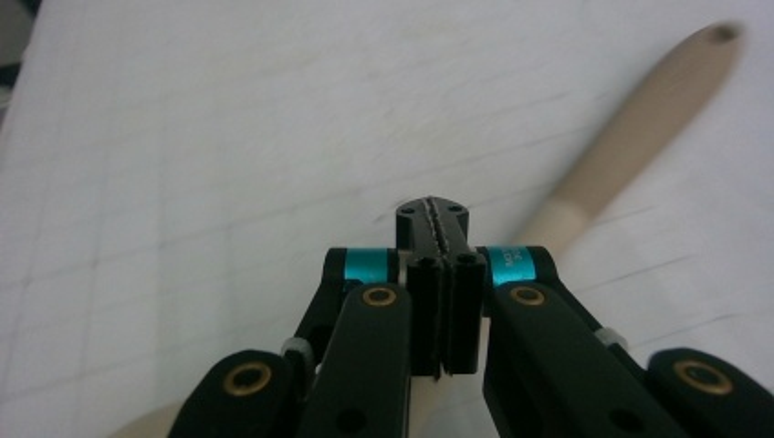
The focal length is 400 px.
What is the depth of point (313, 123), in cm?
16.6
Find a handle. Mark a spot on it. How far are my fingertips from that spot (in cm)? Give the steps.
Where the fingertips would meet: at (418, 248), depth ~ 11.2 cm
Handle: at (683, 81), depth ~ 15.8 cm
Forward = object depth - fingertip depth = 15.8 - 11.2 = 4.6 cm
Right of the fingertips ~ 11.0 cm
Down from the fingertips ~ -6.4 cm
Total distance = sqrt(forward**2 + right**2 + down**2) = sqrt(4.6**2 + 11.0**2 + (-6.4)**2) = 13.5 cm
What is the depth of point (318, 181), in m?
0.15
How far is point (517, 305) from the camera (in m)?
0.06
